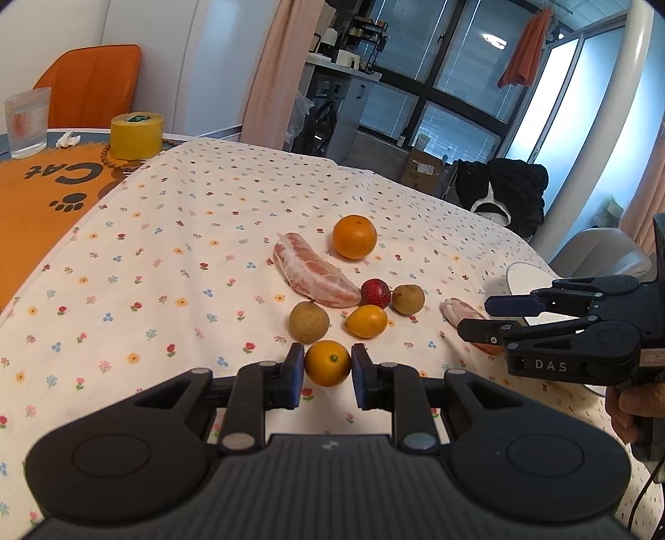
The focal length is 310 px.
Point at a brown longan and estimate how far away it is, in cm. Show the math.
Pixel: (309, 322)
Endpoints: (290, 314), (326, 332)
Span in the image = sqrt((326 - 290)**2 + (332 - 314)**2) = 40 px
Actual span ~ 2.6 cm
Distance from the camera = focal length * actual span / span in the image = 310 * 2.6 / 40 = 20.1 cm
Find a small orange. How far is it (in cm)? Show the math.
Pixel: (327, 360)
Endpoints: (327, 340), (327, 387)
Span in the image = 387 - 340 = 47 px
Actual span ~ 2.2 cm
Distance from the camera = focal length * actual span / span in the image = 310 * 2.2 / 47 = 14.5 cm
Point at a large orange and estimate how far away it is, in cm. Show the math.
Pixel: (354, 237)
Endpoints: (337, 254), (370, 221)
Span in the image = sqrt((370 - 337)**2 + (254 - 221)**2) = 47 px
Actual span ~ 4.4 cm
Distance from the camera = focal length * actual span / span in the image = 310 * 4.4 / 47 = 29.0 cm
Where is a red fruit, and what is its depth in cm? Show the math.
Pixel: (375, 293)
Endpoints: (360, 290), (391, 295)
Span in the image = sqrt((391 - 360)**2 + (295 - 290)**2) = 31 px
Actual span ~ 2.5 cm
Distance from the camera = focal length * actual span / span in the image = 310 * 2.5 / 31 = 25.0 cm
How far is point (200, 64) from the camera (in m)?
0.67
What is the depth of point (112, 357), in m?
0.14
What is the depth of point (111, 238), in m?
0.21
